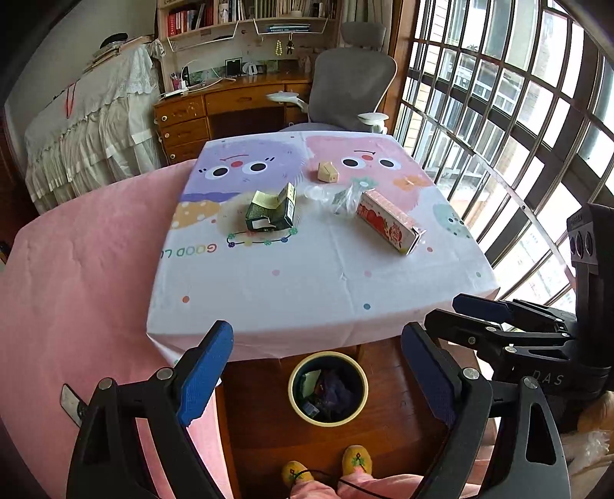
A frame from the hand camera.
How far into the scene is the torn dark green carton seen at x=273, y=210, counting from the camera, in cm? Around 45.5 centimeters
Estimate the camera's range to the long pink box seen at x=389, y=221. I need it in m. Around 0.422 meters
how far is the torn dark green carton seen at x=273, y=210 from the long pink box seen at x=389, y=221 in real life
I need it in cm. Around 22.6 centimeters
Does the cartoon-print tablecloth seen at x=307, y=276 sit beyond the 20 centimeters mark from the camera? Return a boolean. True
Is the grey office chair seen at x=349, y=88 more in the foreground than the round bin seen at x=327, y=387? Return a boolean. False
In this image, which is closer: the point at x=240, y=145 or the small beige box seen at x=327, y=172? The small beige box seen at x=327, y=172
